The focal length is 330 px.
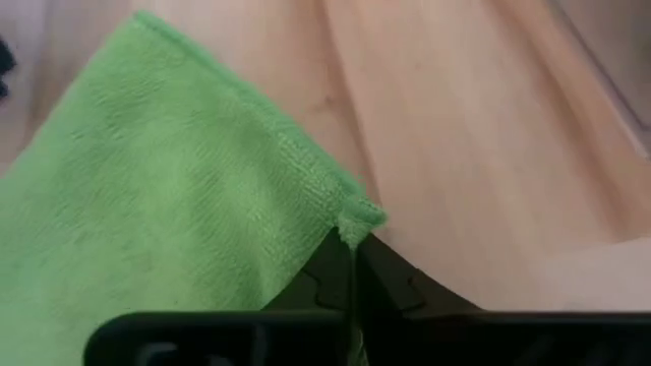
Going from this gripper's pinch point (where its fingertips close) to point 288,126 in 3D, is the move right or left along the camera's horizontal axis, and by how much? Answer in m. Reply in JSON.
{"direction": "left", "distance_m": 0.023}

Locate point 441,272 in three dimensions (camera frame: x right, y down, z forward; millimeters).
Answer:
(36, 27, 100)

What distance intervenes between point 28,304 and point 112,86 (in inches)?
3.18

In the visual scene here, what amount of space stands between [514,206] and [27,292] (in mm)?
164

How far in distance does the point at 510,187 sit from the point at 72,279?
0.491ft

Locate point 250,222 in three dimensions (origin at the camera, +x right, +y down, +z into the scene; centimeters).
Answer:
(-2.4, 1.2, 10.9)

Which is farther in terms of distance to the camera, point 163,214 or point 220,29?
point 220,29

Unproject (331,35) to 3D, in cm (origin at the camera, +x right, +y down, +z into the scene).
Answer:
(0.3, -6.0, 13.2)

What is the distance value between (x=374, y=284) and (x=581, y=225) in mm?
72

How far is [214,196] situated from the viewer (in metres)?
0.11

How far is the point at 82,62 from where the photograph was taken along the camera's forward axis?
5.44 inches

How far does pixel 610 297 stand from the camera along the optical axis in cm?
9.4

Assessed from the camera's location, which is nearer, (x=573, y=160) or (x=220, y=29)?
(x=573, y=160)

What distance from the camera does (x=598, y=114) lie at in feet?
0.37

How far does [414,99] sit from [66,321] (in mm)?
141

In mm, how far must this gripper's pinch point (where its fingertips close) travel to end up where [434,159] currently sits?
38

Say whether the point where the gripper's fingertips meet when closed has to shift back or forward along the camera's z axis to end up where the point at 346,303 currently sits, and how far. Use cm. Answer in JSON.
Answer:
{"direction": "back", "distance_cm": 4.6}

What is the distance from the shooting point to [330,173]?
0.11 metres

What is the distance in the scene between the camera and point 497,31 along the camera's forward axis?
0.416 ft

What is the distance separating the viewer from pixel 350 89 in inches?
4.85

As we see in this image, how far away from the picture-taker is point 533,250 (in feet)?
0.33

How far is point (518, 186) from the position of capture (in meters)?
0.11

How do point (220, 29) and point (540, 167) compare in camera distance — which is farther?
point (220, 29)

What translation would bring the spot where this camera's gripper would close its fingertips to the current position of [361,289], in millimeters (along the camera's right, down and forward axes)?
(0, 10, -19)

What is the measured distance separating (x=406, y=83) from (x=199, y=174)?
81 millimetres
